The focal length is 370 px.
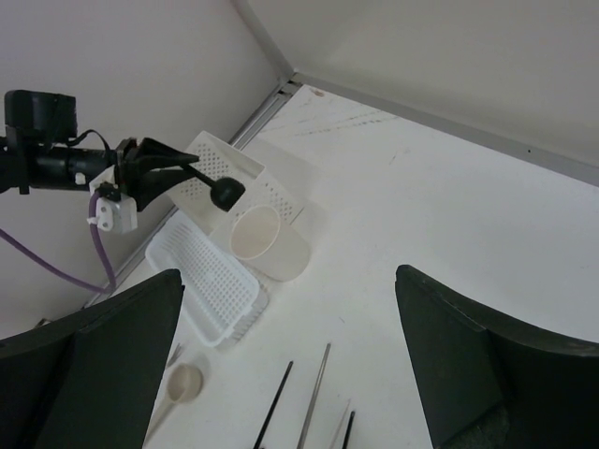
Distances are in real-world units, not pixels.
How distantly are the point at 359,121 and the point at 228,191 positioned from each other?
9.45 inches

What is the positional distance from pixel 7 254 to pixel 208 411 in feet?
1.679

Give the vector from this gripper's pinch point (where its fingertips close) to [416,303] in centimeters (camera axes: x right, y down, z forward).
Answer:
(4.3, 0.6, -2.8)

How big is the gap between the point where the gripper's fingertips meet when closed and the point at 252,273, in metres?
0.393

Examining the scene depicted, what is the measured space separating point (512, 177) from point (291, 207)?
0.281m

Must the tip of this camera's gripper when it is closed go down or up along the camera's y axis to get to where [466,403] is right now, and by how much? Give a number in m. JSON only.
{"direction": "down", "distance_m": 0.022}

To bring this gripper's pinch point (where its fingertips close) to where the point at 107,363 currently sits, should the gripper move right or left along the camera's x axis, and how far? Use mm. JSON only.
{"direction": "left", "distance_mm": 43}

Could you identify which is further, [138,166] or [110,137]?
[110,137]

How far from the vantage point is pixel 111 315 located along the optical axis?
0.095 metres

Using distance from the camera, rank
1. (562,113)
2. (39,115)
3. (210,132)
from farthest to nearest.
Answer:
(210,132)
(39,115)
(562,113)

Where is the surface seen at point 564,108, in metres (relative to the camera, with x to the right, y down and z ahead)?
(0.259, -0.116, 0.359)

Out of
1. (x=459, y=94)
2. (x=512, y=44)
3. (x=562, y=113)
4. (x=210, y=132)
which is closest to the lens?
(x=512, y=44)

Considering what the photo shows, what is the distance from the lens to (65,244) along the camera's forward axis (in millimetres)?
733

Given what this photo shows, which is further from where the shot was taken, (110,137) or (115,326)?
(110,137)

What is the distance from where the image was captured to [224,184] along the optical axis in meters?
0.499

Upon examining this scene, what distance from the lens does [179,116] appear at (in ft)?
2.495

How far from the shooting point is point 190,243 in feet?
2.090

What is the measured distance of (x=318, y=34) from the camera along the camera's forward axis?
1.921ft

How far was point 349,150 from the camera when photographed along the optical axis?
1.844ft

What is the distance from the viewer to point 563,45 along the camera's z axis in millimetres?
304

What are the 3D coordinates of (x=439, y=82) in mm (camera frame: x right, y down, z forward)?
(176, -184, 469)

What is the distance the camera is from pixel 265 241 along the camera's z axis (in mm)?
502

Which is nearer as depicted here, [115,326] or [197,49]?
[115,326]

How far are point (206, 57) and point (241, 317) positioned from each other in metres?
0.548

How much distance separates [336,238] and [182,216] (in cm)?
29.6

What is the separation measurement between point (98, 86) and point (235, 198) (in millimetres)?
374

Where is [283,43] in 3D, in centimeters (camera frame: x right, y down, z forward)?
(-3.5, -35.8, 71.7)
